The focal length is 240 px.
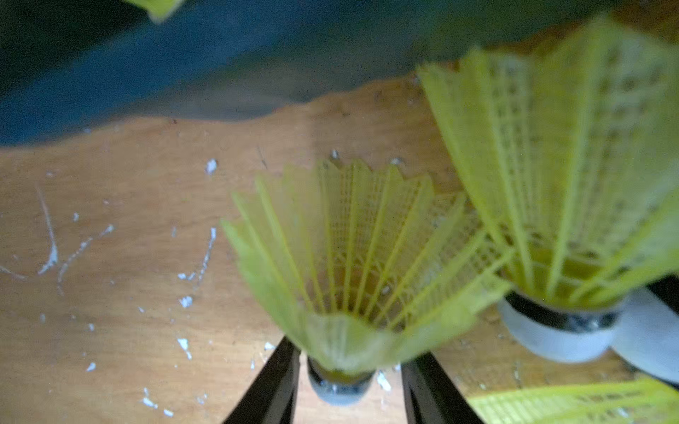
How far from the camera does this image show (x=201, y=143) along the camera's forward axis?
4.01 inches

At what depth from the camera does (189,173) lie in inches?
4.19

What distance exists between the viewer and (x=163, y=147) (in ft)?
0.35

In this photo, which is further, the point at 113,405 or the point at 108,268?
the point at 113,405

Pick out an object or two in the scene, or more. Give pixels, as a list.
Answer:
- loose shuttlecock (348, 264)

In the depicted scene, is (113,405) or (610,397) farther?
(113,405)

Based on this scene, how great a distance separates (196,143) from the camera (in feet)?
0.34

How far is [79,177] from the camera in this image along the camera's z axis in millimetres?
125

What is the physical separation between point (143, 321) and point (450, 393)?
157 mm

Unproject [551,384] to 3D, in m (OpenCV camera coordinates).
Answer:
(0.074, 0.057, 0.083)

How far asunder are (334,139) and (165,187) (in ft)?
0.28

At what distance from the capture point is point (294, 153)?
0.09 metres

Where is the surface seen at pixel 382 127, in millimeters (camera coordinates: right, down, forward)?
(14, -27, 82)

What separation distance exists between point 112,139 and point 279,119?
90 mm

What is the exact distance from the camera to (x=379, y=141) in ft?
0.27

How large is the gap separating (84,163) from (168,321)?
0.288ft

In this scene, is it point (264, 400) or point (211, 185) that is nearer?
point (264, 400)

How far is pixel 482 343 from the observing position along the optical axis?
86 mm
